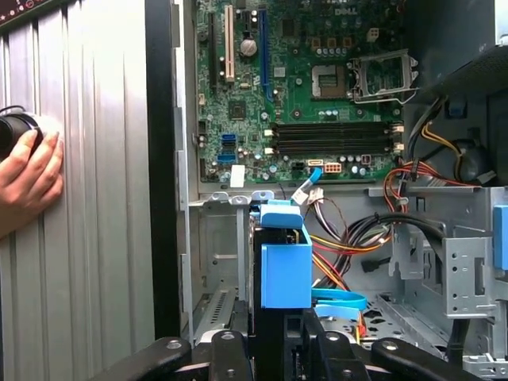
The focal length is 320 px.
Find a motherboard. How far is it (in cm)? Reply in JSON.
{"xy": [304, 81], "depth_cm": 37.4}
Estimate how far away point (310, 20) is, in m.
0.372
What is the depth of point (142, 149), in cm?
40.2
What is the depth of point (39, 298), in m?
0.408
